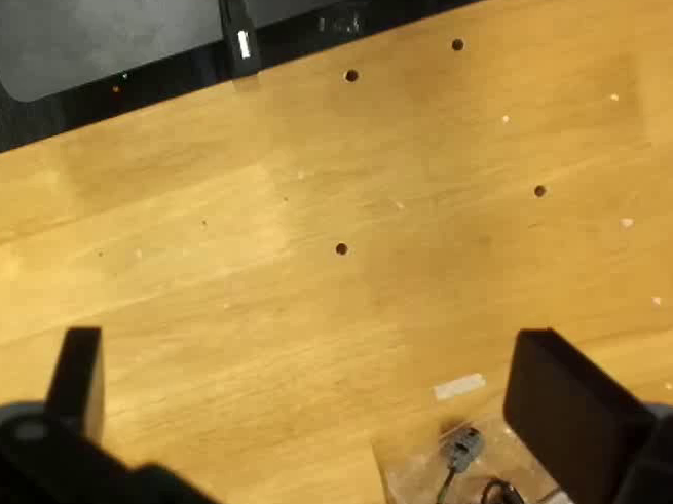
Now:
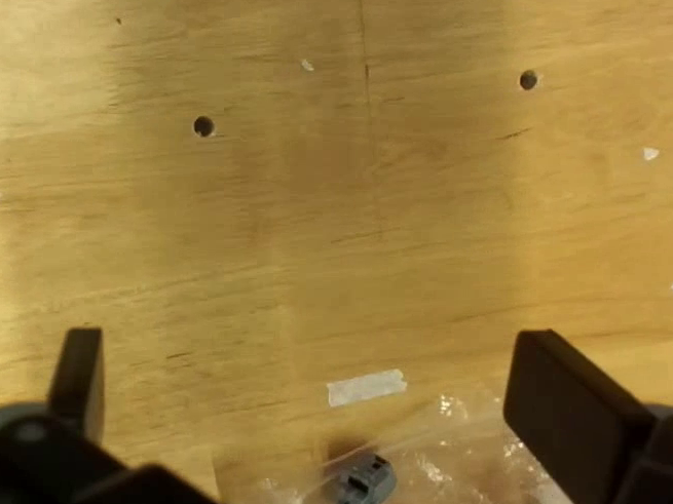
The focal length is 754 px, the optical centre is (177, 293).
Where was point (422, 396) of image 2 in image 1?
[496, 388]
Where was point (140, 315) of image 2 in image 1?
[316, 361]
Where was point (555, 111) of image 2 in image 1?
[559, 206]
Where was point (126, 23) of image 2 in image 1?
[290, 199]
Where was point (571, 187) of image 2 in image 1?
[577, 250]
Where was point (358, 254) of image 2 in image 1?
[444, 309]
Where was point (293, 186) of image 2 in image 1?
[399, 275]
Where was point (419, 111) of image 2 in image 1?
[472, 220]
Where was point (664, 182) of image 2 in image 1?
[639, 237]
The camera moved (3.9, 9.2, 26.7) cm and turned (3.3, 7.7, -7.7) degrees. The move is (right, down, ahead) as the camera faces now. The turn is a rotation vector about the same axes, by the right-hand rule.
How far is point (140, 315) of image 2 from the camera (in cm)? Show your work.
In image 1: (316, 361)
Lens distortion: small
Corrected for the turn = (316, 361) rotated by (-3.3, -7.7, 7.7) degrees = (201, 415)
Shift in y = 415 - 315 = 100 px
Pixels from centre = 415 - 293 = 122 px
Depth = (focal length * move down - pixels from centre * move ahead) / shift = (754 * 9.2 - 122 * 26.7) / 100 = (6936.8 - 3257.4) / 100 = 3679.4 / 100 = 36.8 cm
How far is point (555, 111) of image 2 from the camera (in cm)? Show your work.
In image 1: (559, 206)
Lens distortion: small
Corrected for the turn = (559, 206) rotated by (-3.3, -7.7, 7.7) degrees = (443, 296)
Shift in y = 296 - 111 = 185 px
Pixels from centre = 296 - 293 = 3 px
Depth = (focal length * move down - pixels from centre * move ahead) / shift = (754 * 9.2 - 3 * 26.7) / 185 = (6936.8 - 80.1) / 185 = 6856.7 / 185 = 37.1 cm
